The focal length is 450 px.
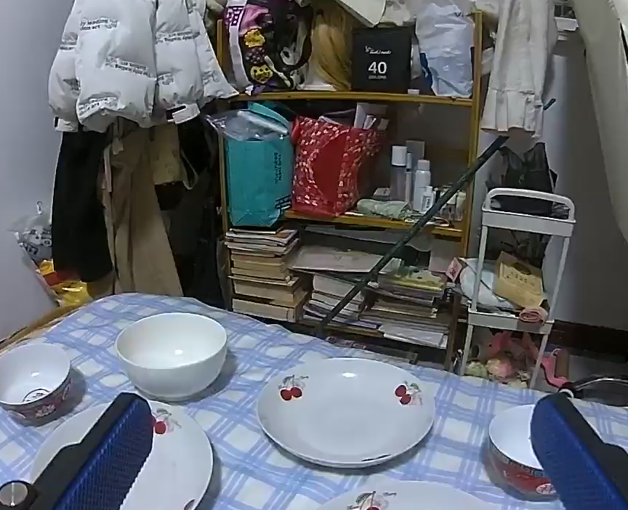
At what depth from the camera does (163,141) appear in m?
1.23

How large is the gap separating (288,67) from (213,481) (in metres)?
1.04

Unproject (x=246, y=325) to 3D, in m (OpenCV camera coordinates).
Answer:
(-0.102, 0.104, 0.658)

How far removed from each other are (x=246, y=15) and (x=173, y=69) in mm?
236

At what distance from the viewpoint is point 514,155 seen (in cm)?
84.1

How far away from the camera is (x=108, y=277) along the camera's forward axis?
4.175 feet

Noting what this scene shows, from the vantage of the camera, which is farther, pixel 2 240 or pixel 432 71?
pixel 2 240

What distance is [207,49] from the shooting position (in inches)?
42.34

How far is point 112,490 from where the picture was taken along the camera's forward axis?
0.08 meters

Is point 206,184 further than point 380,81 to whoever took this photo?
Yes

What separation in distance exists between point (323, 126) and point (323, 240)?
1.109 ft

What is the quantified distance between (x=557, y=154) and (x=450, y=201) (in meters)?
0.40

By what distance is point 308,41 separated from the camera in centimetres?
108.9

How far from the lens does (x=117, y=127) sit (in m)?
1.13

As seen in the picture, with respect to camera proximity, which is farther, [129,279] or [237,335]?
[129,279]

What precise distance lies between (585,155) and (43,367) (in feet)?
4.45

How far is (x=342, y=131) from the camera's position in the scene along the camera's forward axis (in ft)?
3.57

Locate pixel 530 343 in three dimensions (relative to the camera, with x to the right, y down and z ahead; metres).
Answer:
(0.641, 0.261, 1.203)

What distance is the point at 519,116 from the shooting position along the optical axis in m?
0.87

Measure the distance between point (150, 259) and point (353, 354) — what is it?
89.4 centimetres

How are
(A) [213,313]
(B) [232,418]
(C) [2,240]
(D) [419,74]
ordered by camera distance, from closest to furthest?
(B) [232,418] → (A) [213,313] → (D) [419,74] → (C) [2,240]

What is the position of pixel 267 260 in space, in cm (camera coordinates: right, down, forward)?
(-13.0, 1.5, 126.5)

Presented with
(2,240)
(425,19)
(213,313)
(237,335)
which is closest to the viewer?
(237,335)
